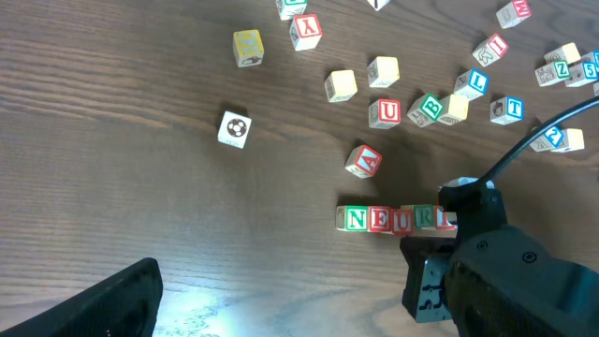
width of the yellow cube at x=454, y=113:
3 cm.
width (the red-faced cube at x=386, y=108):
4 cm.
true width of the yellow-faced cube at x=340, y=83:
4 cm.
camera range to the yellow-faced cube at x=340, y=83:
38 cm.
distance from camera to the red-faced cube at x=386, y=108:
39 cm.
